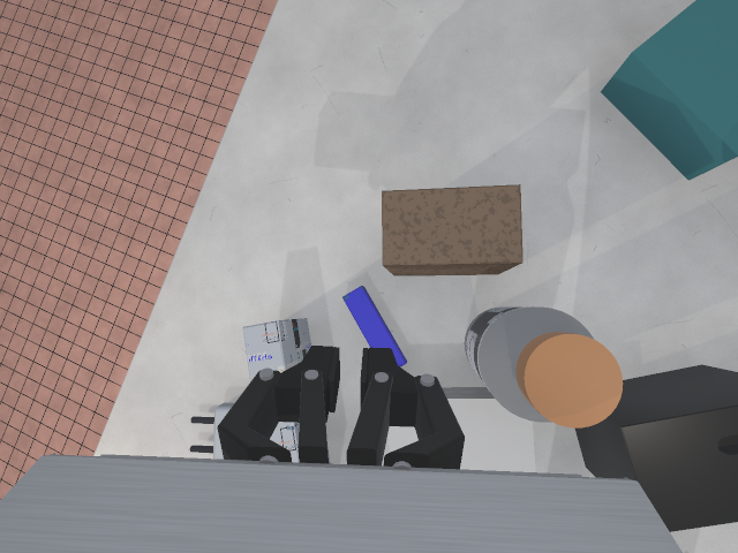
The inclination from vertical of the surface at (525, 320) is 23°.
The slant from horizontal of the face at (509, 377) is 67°.
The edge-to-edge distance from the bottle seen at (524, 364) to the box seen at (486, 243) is 2.1 centimeters.
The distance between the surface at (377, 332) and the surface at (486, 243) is 9.6 centimeters.
